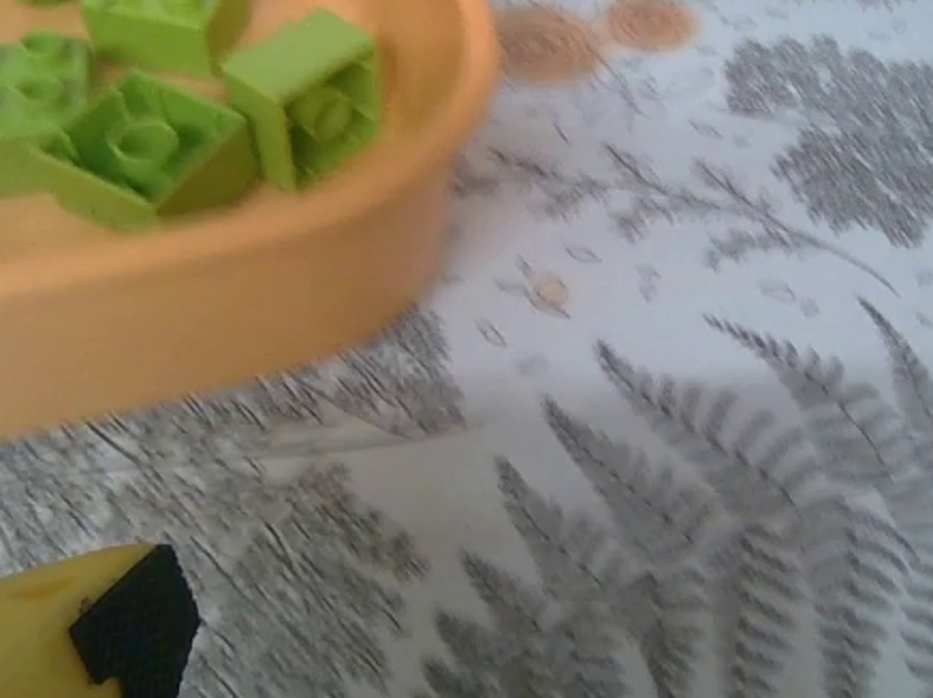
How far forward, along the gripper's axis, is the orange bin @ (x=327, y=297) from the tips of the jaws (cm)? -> About 6.9 cm
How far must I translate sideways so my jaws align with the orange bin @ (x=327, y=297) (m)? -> 0.049 m to the left
